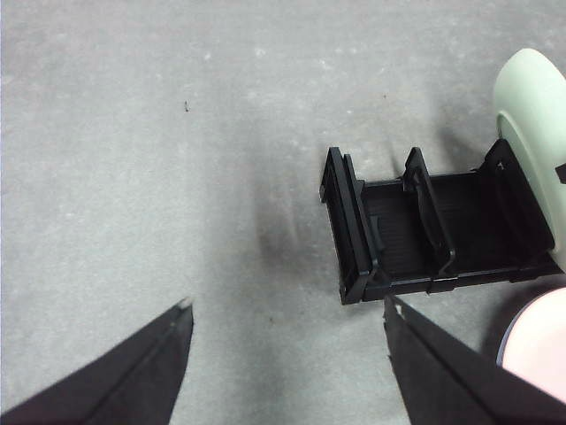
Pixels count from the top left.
The arm's lateral step to align the jaws with the green plate near (x=531, y=116) is 16 cm to the right.
The sideways and vertical offset from the gripper's axis to the pink plate near (x=539, y=346) is 22 cm to the right and 16 cm down.
The gap from the gripper tips to the rack near (x=398, y=230) is around 30 cm.
The distance between the camera and the pink plate near (x=539, y=346) comes out to 35 cm.
The green plate near (x=531, y=116) lies ahead of the gripper tips, along the gripper axis, by 17 cm.
